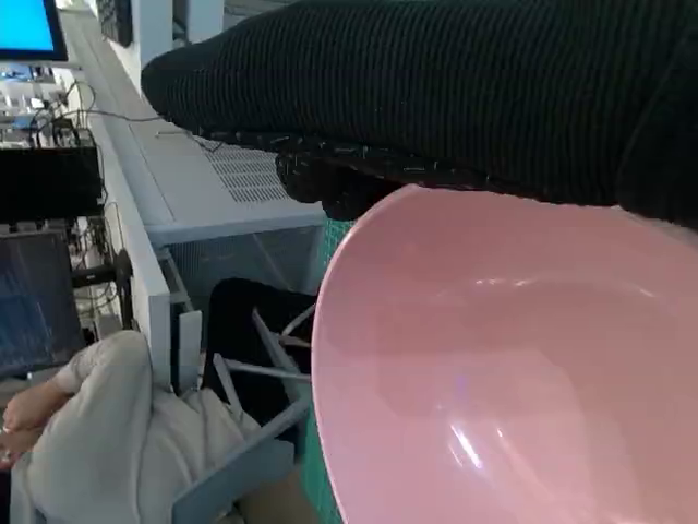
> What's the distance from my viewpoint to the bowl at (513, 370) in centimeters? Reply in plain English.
About 15.5 centimetres from the camera.
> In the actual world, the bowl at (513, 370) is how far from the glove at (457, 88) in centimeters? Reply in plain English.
About 12.8 centimetres.
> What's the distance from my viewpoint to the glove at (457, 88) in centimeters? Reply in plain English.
I'd estimate 5.2 centimetres.
